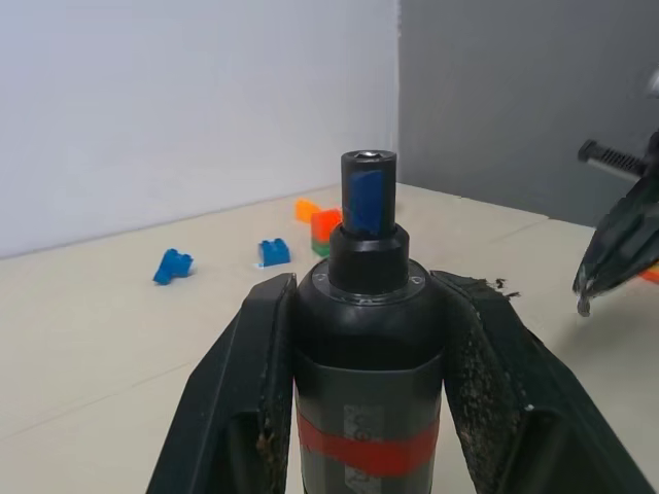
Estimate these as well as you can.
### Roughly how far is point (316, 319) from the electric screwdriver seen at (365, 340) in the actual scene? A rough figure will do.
Estimated: 1 cm.

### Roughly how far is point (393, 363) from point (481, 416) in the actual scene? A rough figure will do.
Estimated: 2 cm.

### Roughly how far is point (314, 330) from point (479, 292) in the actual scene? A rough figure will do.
Estimated: 3 cm.

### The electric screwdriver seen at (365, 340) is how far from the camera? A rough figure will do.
The camera is 8 cm from the electric screwdriver seen at (365, 340).

